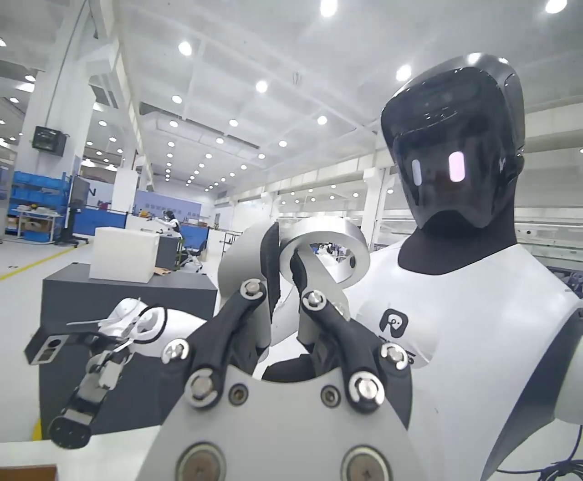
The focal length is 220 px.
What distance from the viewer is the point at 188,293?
1095 millimetres

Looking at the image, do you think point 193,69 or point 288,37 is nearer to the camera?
point 288,37

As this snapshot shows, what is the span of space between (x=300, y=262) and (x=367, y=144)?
6423mm

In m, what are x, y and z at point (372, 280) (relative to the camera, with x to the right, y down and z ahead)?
(0.136, 0.057, 0.332)

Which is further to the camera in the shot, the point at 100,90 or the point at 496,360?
the point at 100,90

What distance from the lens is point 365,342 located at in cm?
7.4

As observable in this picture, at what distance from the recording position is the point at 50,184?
438.2 cm

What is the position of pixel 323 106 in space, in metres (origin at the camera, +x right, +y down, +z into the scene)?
(0.838, -2.897, 4.539)

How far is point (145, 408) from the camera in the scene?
0.98m

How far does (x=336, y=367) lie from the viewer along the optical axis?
0.07 metres

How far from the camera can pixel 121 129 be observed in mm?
5732

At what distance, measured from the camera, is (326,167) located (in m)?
7.01

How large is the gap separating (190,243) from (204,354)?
216.40 inches

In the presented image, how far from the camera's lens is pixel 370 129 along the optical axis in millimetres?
5048

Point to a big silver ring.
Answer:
(319,230)

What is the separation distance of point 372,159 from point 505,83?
6.51 meters

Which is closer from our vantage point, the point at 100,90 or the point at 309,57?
the point at 309,57

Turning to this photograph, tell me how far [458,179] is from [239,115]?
6.00m
